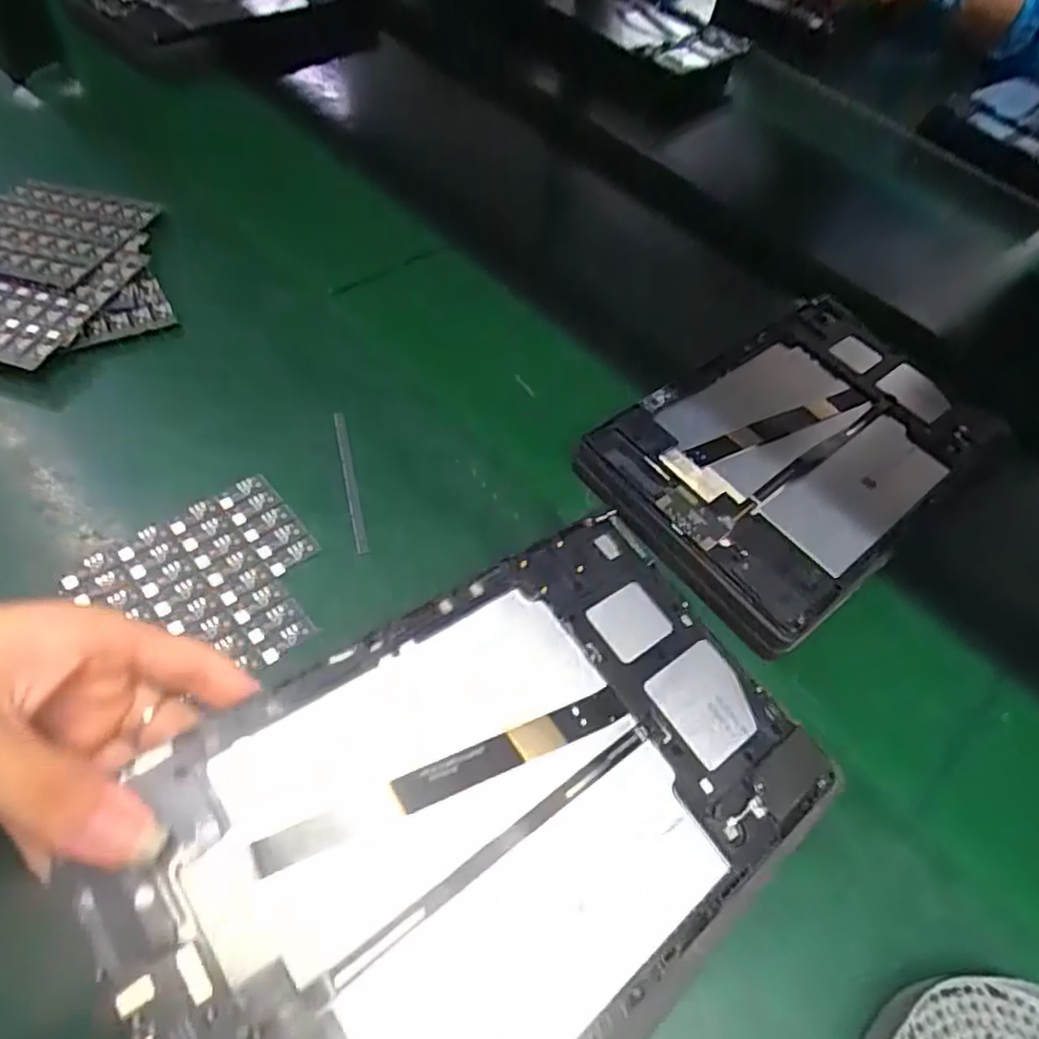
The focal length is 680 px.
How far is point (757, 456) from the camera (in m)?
0.392
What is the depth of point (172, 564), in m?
0.314
